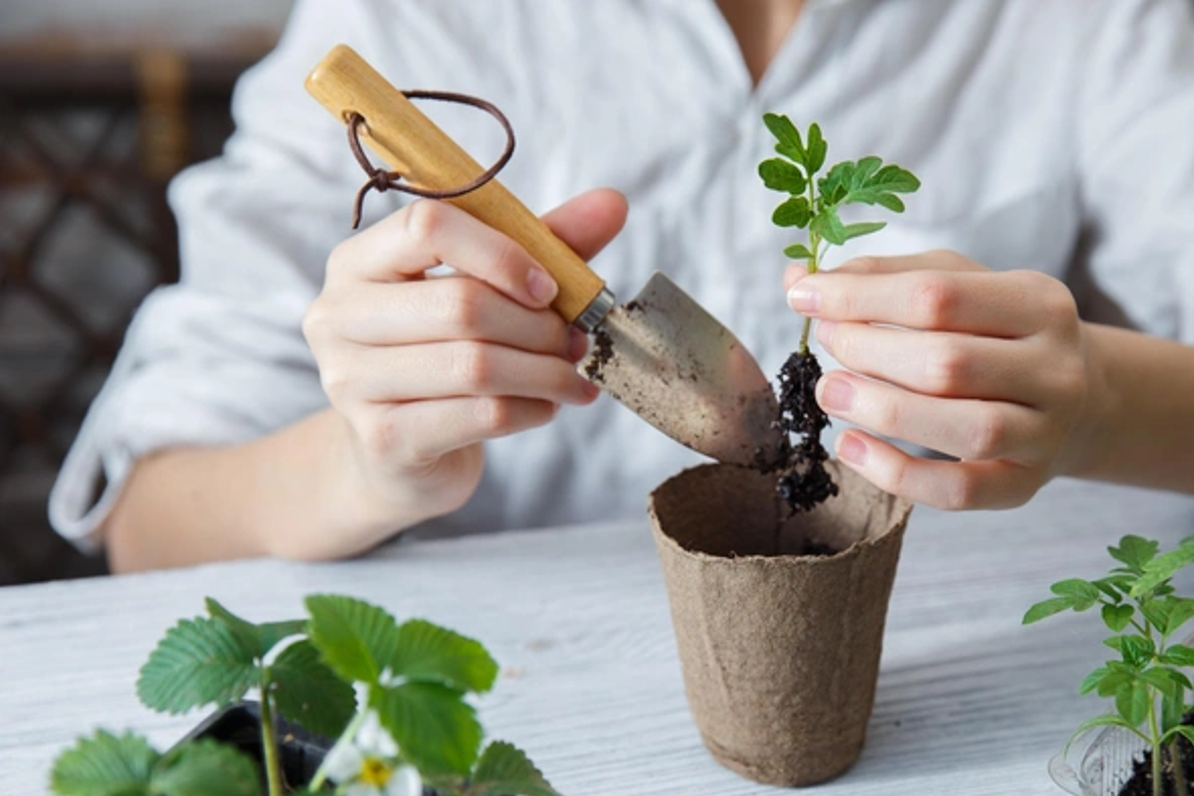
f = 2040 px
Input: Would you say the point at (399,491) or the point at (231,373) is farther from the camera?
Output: point at (231,373)
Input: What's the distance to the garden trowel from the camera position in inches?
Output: 26
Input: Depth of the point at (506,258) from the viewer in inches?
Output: 26
